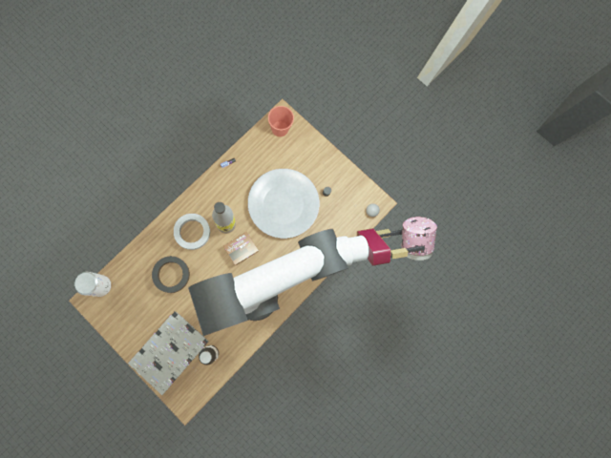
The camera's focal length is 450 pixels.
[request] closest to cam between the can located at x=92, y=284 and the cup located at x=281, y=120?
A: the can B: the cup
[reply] A
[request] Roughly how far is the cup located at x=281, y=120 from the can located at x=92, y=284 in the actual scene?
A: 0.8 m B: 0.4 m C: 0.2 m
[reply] A
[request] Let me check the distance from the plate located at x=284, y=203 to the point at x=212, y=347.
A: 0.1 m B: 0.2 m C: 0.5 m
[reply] C
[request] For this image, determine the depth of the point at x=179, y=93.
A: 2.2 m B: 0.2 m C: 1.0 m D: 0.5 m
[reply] A
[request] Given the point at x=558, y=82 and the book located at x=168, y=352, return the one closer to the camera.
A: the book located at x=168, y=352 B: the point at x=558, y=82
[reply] A
